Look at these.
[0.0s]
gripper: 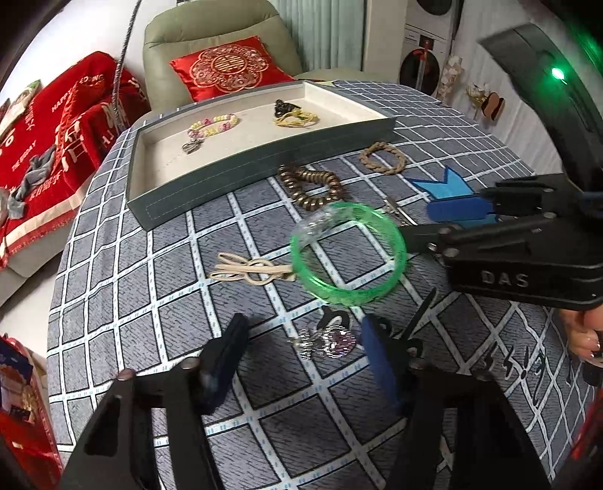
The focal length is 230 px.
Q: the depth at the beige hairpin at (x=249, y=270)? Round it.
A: 6 inches
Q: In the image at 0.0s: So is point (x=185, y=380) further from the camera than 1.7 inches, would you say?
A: Yes
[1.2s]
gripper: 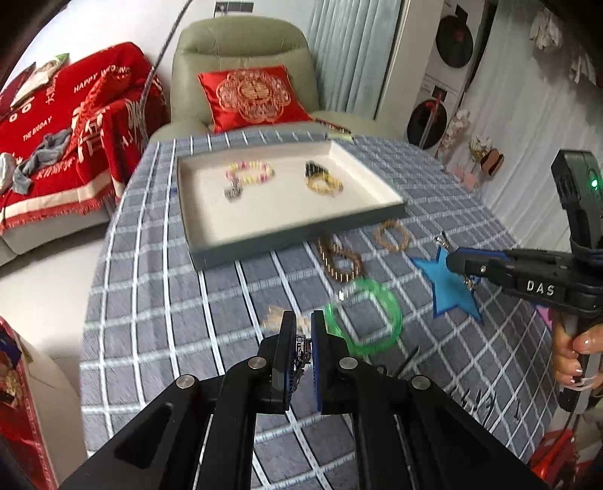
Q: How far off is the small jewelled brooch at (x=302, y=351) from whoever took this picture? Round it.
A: 5 inches
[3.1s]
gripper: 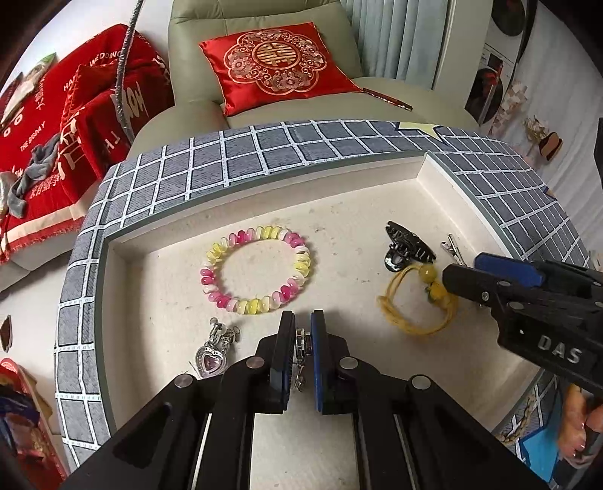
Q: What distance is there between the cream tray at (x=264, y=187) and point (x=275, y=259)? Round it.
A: 2 inches
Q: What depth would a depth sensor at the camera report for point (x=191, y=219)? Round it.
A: 6 inches
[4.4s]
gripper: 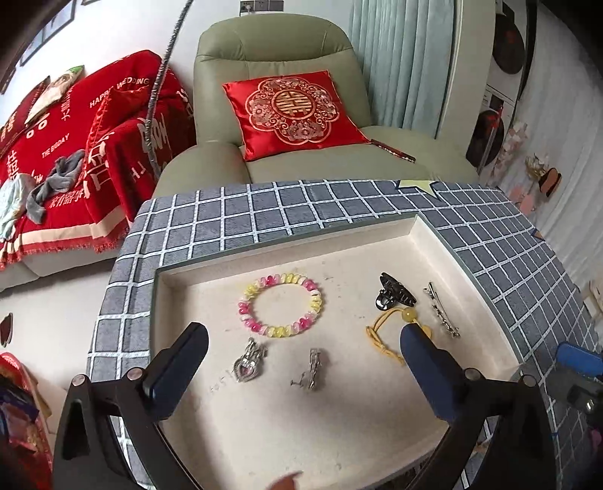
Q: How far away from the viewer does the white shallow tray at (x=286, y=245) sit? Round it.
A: 9 inches
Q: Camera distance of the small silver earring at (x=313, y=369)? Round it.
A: 6 inches
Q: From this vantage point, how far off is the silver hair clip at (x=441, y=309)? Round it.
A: 8 inches
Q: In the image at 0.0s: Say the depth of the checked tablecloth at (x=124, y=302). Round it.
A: 5 inches
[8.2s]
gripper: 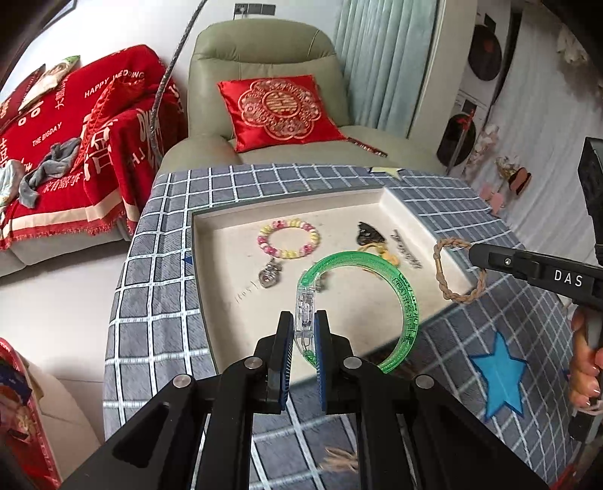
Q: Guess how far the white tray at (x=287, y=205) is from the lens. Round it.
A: 12 inches
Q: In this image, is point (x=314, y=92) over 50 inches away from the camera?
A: No
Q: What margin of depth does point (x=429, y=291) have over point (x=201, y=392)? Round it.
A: 8 inches
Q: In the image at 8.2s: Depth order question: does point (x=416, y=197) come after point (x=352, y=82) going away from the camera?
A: No
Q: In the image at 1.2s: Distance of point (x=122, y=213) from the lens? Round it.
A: 10 inches
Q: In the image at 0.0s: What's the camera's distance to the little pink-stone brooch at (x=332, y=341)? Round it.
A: 5 inches
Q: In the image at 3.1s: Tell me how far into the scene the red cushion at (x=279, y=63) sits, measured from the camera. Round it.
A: 20 inches
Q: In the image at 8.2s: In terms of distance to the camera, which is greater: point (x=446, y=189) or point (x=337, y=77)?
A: Point (x=337, y=77)
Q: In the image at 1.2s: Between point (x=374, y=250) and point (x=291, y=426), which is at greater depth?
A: Point (x=374, y=250)
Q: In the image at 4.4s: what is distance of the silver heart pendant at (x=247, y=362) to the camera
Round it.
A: 6 inches
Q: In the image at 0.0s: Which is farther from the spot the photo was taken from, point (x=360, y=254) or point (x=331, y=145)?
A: Point (x=331, y=145)
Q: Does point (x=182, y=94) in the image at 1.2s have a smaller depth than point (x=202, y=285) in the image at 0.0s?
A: No
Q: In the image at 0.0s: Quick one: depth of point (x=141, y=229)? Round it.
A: 7 inches
